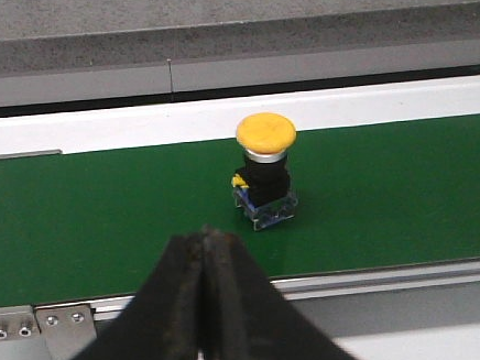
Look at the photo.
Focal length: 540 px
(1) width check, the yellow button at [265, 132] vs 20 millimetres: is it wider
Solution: yep
